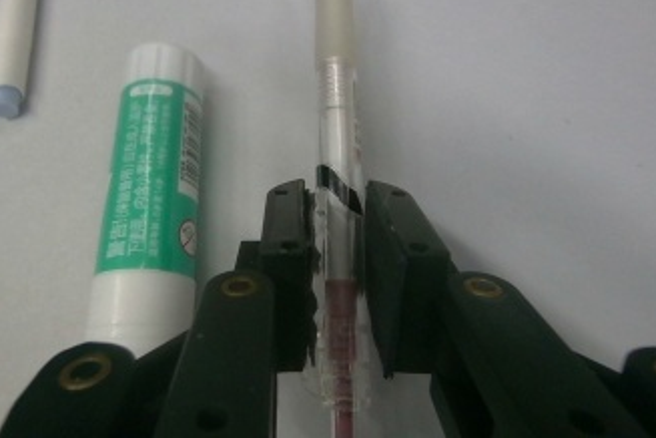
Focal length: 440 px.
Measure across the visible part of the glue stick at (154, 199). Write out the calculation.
Actual size ≈ 2.2 cm
Opposite edges: (110, 194), (195, 204)
Size in the image = √((195 - 110)² + (204 - 194)²) = 86 px
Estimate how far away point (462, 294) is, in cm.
6.7
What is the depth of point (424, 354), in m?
0.077
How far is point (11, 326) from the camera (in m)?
0.127
